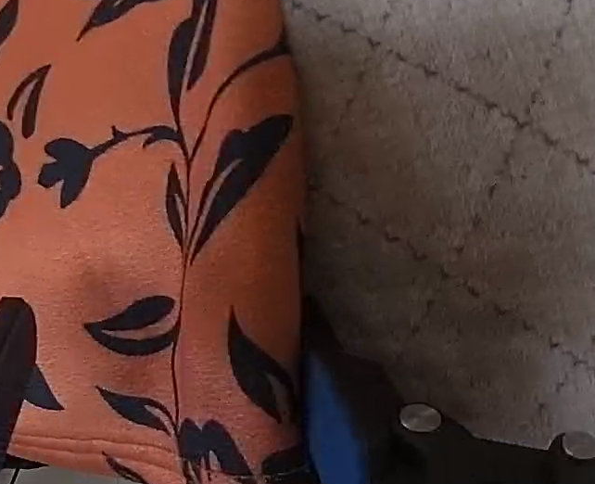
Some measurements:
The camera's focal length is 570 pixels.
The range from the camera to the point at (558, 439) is 0.084 meters.
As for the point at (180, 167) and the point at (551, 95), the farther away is the point at (180, 167).
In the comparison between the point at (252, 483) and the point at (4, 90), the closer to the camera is the point at (252, 483).
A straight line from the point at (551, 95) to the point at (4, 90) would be 0.160 meters long.
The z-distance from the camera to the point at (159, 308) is 0.137 meters.
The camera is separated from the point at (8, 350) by 0.095 meters.
